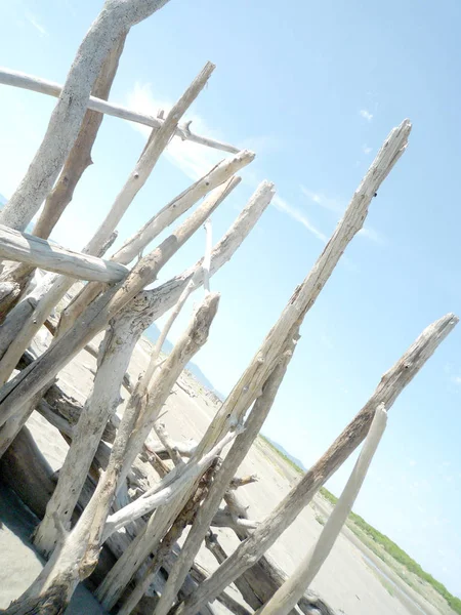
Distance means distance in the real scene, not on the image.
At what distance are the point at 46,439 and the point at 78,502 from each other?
1692mm

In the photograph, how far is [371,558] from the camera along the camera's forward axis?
50.0 feet

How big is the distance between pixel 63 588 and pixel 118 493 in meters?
0.89

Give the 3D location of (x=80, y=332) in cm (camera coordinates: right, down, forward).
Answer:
(-107, 18, 324)

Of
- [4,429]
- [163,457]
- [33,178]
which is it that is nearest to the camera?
[33,178]

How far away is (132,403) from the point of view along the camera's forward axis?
3139 mm

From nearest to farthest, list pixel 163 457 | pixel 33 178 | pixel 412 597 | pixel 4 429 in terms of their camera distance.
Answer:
pixel 33 178, pixel 4 429, pixel 163 457, pixel 412 597

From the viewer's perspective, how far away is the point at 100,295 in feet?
10.8

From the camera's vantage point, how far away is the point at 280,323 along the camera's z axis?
3387 millimetres

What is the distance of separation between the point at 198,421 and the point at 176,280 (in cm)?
1054

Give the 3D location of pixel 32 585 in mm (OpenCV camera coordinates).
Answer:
(-1201, 1685, 2752)

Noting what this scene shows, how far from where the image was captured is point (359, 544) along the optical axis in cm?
1608

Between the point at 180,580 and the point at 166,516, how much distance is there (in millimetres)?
517

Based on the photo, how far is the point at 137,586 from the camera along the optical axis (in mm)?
3330

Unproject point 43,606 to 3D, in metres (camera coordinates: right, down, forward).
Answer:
(-1.10, 1.75, 2.67)

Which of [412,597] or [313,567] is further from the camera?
[412,597]

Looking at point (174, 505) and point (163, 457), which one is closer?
point (174, 505)

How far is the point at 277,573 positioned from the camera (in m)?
3.58

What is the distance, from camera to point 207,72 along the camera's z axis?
3559mm

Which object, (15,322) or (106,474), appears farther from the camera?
(15,322)

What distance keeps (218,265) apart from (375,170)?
1.46 metres

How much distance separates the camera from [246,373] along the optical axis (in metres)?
3.34

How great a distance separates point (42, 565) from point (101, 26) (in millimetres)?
3691
